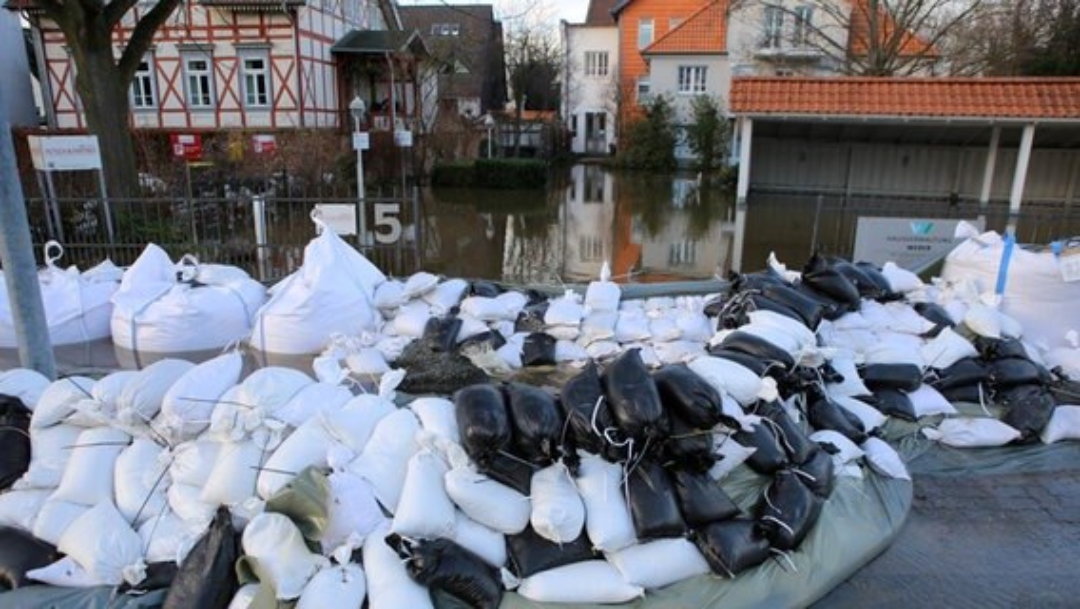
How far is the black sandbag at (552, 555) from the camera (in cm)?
238.9
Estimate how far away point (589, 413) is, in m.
2.541
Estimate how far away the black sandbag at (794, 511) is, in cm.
260.7
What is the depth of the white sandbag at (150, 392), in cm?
267.0
